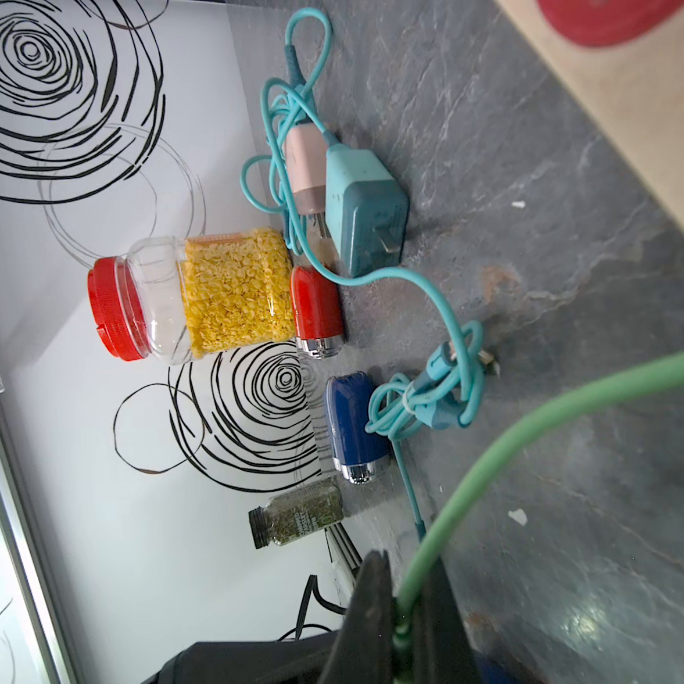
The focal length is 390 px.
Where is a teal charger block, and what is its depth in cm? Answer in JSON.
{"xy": [365, 197], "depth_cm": 16.6}
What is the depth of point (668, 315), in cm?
8.3
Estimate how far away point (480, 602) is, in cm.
19.3
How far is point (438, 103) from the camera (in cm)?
14.1
